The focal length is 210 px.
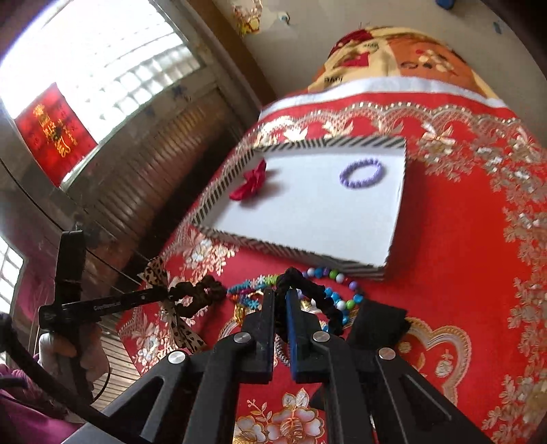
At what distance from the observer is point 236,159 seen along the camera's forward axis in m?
0.541

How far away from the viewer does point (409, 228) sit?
214 millimetres

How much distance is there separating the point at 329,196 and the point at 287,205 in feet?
0.226

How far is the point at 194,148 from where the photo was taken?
0.607m

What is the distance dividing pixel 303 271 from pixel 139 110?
0.614m

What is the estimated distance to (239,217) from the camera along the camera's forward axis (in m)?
0.371

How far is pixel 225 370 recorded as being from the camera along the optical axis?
57mm

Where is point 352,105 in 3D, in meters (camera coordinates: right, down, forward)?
(0.172, -0.307, 0.377)

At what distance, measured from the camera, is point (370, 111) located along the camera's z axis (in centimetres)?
34.7

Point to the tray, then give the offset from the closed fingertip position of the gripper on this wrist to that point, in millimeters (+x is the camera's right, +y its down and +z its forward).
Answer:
(218, 198), offset (-114, -125, 278)

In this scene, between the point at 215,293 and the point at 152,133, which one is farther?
the point at 152,133

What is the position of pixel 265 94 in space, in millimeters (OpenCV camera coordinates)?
(-45, -651, 756)

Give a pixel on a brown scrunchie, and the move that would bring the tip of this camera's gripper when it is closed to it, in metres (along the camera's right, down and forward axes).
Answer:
[194,295], offset (-0.110, 0.035, 0.135)

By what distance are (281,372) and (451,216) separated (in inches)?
10.58

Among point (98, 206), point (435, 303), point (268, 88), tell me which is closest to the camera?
point (435, 303)

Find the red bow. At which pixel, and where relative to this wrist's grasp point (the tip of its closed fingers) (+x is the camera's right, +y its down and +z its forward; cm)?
(249,179), offset (-5.1, -15.6, 25.9)

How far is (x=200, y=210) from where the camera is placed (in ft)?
1.244

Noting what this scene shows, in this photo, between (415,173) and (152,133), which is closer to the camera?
(415,173)

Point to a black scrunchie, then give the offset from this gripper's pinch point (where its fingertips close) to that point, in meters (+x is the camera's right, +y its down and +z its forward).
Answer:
[309, 290], offset (0.021, -0.006, 0.001)

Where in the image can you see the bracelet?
(360, 172)

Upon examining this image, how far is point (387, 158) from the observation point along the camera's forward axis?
289 mm

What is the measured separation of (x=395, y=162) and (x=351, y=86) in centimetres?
27.2
